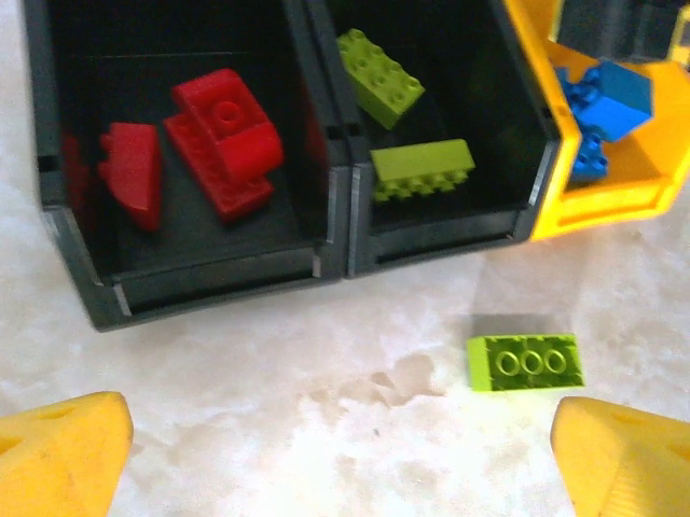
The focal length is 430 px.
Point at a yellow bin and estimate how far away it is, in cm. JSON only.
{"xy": [650, 161], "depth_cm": 28.8}
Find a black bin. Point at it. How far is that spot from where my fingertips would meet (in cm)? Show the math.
Where the fingertips would meet: pixel (341, 416), depth ≈ 9.4 cm
Black bin: pixel (109, 59), depth ≈ 25.4 cm
Forward = object depth − fingertip depth = 25.4 − 9.4 = 16.0 cm
Right of the fingertips ≈ -13.9 cm
Down from the fingertips ≈ -15.7 cm
Straight-line distance = √(forward² + right² + down²) = √(16.0² + (-13.9)² + (-15.7)²) = 26.4 cm
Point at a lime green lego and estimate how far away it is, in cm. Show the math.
Position in the image: (507, 363)
Opposite edges: (468, 365), (579, 359)
Size in the image = √((579 − 468)² + (365 − 359)²) = 111 px
Actual size ≈ 6.8 cm
Distance = focal length × actual size / size in the image = 430 × 6.8 / 111 = 26.3 cm
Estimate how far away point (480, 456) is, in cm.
24.2
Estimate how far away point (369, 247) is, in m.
0.213
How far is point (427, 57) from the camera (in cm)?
30.4
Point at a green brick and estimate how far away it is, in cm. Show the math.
Position in the image: (423, 169)
Opposite edges: (418, 144), (426, 194)
Size in the image = √((426 − 418)² + (194 − 144)²) = 51 px
Actual size ≈ 3.2 cm
Distance = focal length × actual size / size in the image = 430 × 3.2 / 51 = 27.0 cm
